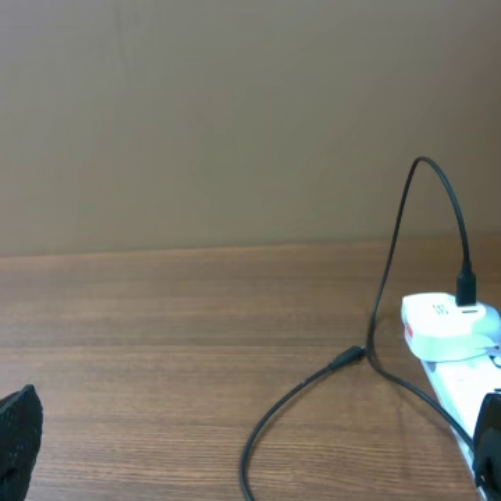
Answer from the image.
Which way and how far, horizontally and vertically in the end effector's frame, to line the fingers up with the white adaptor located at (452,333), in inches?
5.6 in right, 4.8 in down
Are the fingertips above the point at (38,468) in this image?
yes
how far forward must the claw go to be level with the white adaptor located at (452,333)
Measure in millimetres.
205 mm
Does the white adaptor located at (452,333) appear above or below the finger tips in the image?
above
